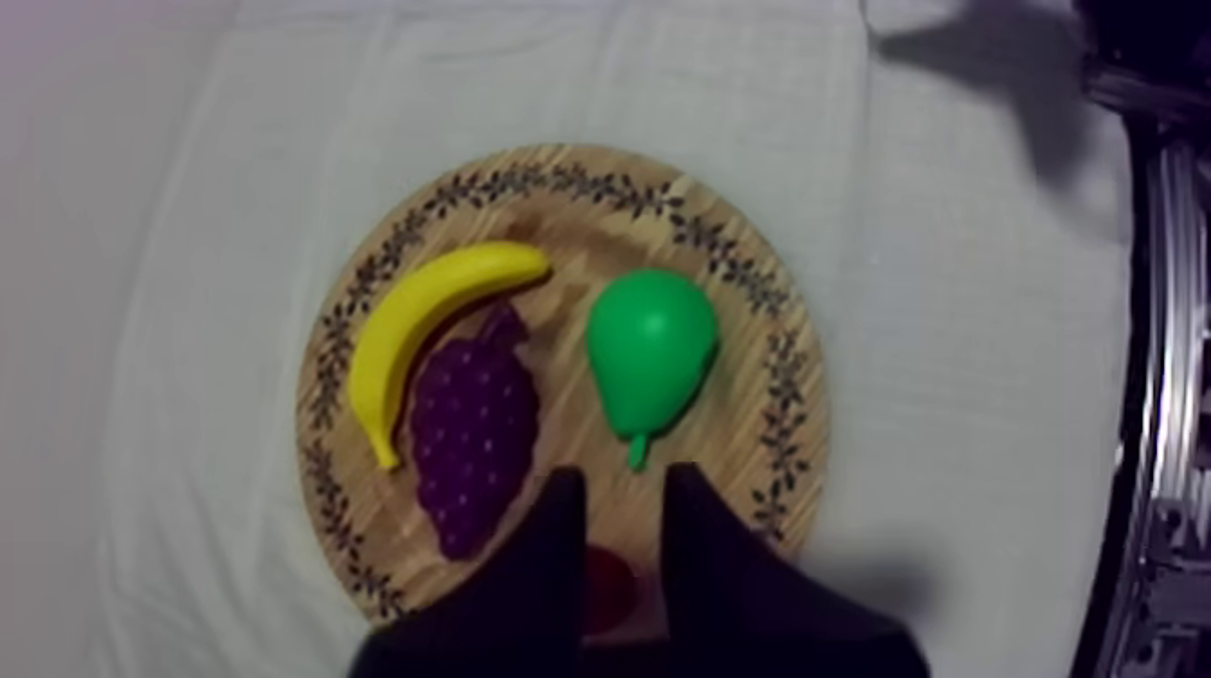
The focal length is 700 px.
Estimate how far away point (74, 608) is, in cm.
46.4
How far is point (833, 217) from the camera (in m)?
0.370
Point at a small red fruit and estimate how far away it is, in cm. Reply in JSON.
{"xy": [610, 586], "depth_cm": 33.6}
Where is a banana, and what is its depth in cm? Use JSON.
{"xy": [424, 325], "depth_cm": 39.6}
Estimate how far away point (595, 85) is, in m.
0.424
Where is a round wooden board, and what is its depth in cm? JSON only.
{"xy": [779, 368], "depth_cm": 35.7}
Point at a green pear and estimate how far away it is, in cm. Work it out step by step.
Position in the image: (655, 352)
Opposite edges: (602, 405), (695, 283)
Size in the image = √((695 - 602)² + (405 - 283)²) = 153 px
Physical size ≈ 7.6 cm
Depth = focal length × physical size / size in the image = 700 × 7.6 / 153 = 34.8 cm
